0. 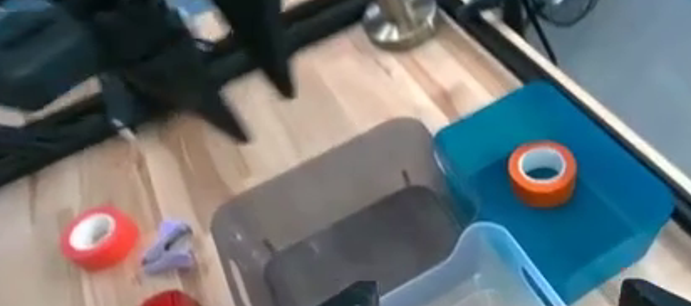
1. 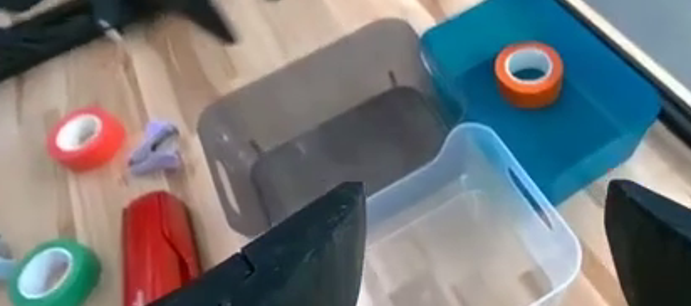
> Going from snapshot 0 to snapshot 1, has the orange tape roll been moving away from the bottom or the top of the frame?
The bottom.
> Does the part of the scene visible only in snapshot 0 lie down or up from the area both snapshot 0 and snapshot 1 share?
Up.
